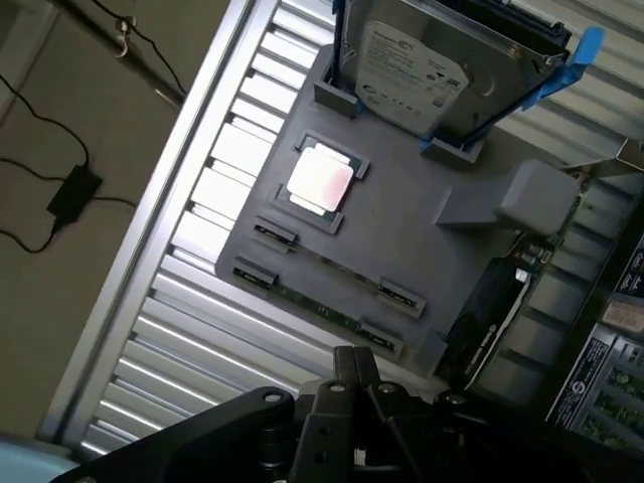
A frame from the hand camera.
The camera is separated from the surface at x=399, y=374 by 328 millimeters.
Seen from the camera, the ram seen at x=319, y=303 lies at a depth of 321 millimeters.
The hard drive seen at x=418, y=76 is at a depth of 222 millimeters.
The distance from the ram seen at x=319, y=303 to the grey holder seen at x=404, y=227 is 91 millimeters.
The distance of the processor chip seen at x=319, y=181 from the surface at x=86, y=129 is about 1169 millimeters.
